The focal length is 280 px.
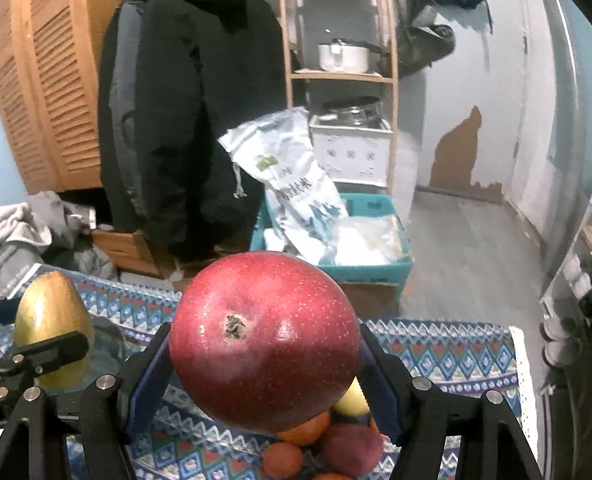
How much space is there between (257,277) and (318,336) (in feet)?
0.09

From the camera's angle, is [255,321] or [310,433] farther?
[310,433]

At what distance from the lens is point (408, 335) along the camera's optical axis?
38.2 centimetres

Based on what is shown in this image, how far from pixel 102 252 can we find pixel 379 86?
4.177 ft

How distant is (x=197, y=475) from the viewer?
0.750 feet

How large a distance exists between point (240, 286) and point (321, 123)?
793 mm

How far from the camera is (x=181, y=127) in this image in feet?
1.77

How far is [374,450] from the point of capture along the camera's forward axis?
225mm

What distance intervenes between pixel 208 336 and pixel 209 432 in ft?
1.02

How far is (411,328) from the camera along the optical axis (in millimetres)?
387

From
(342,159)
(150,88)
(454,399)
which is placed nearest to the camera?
(454,399)

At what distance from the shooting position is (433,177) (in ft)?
4.97

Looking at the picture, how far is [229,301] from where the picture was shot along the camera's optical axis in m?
0.08

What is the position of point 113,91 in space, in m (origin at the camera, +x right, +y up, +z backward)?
(-0.441, 0.387, -0.507)

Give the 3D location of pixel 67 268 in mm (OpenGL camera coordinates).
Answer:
(-852, -93, -770)

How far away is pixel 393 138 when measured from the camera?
670 millimetres

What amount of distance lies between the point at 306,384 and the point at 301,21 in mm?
1077

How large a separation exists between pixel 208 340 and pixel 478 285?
117.9 cm

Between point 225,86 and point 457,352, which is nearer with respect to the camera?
point 457,352

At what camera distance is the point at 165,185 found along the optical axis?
0.59 metres

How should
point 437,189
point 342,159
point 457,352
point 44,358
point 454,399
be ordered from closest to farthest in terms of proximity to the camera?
point 454,399 → point 44,358 → point 457,352 → point 342,159 → point 437,189

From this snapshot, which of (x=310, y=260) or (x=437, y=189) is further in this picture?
(x=437, y=189)

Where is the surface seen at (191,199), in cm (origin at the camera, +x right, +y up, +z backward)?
(-27.4, 11.0, -69.0)
